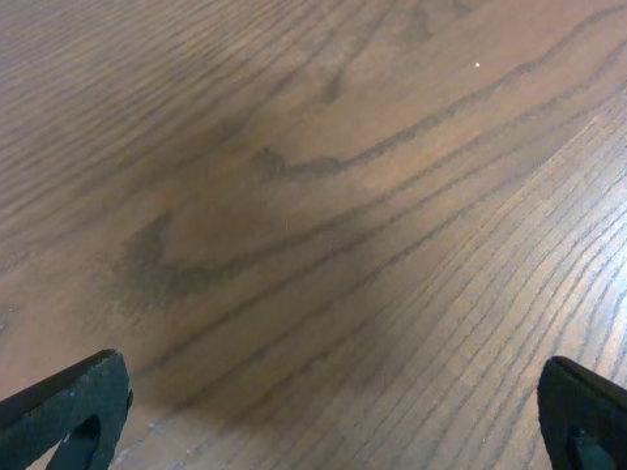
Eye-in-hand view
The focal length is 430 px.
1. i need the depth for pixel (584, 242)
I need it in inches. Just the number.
7.9
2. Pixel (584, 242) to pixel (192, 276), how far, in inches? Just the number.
7.3
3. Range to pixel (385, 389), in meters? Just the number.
0.168
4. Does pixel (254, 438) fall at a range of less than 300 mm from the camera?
Yes
